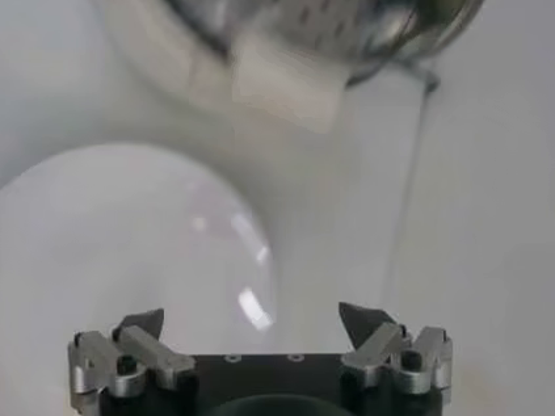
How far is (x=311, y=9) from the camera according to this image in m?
0.341

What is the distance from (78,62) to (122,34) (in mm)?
48

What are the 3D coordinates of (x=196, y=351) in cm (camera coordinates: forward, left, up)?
(44.5, 8.5, -14.9)

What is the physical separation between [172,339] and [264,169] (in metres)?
0.206

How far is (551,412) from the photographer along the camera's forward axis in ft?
1.337

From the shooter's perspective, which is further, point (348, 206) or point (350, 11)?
point (348, 206)

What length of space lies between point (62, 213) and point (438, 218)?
43.7cm

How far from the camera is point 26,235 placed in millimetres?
357

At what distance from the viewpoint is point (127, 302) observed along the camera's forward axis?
40.9 cm

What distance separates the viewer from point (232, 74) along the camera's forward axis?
0.264 meters

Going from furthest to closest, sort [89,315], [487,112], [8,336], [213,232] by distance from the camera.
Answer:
[487,112]
[213,232]
[89,315]
[8,336]

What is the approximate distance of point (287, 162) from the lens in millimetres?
506

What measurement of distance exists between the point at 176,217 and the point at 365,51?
0.230 m

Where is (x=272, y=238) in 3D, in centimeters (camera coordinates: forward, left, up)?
(49.7, 0.7, -3.4)

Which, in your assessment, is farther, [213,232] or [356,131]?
[356,131]

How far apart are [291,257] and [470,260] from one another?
0.202 meters

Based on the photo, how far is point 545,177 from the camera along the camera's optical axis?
0.475 meters

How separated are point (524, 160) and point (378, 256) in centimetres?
19.6

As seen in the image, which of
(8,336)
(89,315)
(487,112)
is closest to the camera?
(8,336)

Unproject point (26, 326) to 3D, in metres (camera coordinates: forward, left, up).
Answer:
(0.361, 0.221, -0.104)

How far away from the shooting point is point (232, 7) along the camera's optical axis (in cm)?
28.7

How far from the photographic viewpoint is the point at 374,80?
1.874ft

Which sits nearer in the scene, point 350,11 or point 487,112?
point 350,11
